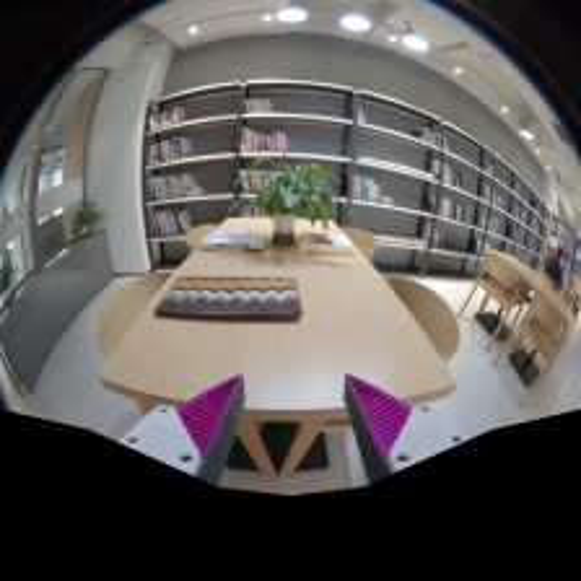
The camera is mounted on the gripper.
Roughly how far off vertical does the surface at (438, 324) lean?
roughly 28°
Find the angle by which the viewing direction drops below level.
roughly 30°
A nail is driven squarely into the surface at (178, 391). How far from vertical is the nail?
roughly 0°
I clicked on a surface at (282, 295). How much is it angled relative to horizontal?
roughly 1°
